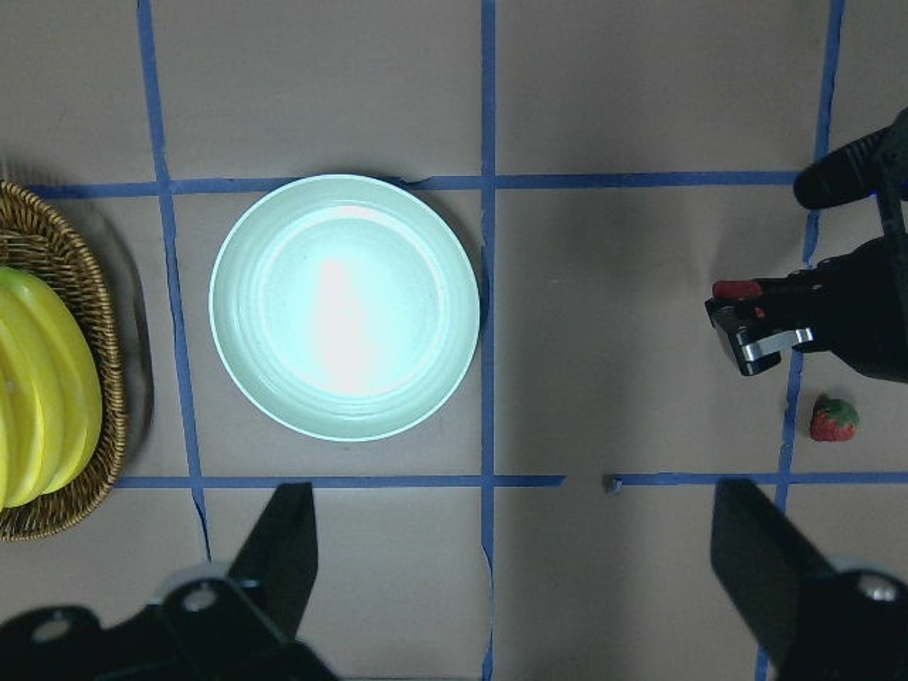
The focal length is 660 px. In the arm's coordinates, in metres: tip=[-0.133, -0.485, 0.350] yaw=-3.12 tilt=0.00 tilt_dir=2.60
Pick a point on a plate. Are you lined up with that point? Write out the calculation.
Plate: pixel (345, 297)
Spot straight below the gripper: (489, 294)
Error right in the image ≈ -0.108 m
Error up in the image ≈ 0.000 m
Image right, in the arm's axes = (cos(yaw), sin(yaw)) = (cos(-3.12), sin(-3.12)) = (-1.000, -0.022)
Image up, in the arm's axes = (-sin(yaw), cos(yaw)) = (0.022, -1.000)
Move = error right × image right + error up × image up = -0.108 × (-1.000, -0.022) + 0.000 × (0.022, -1.000) = (0.108, 0.002) m
New position = tip + move = (-0.133, -0.485) + (0.108, 0.002) = (-0.025, -0.483) m
Length of the move = √(0.108² + 0.002²) = 0.108 m
Lined up (within 0.02 m)? 0.108 ≥ 0.02, so no
